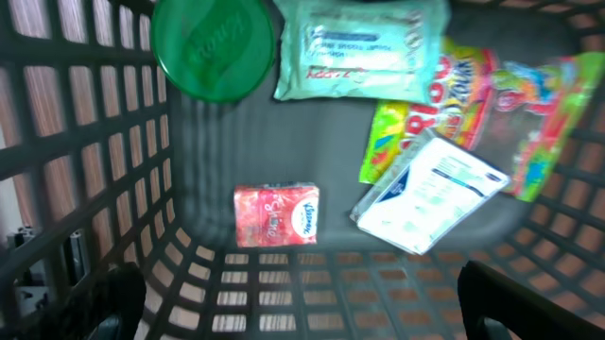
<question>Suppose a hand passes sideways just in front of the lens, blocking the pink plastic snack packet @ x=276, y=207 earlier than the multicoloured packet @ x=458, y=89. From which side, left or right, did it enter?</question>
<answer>left</answer>
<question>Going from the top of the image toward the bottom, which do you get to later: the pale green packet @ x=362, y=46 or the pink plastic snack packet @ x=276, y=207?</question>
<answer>the pink plastic snack packet</answer>
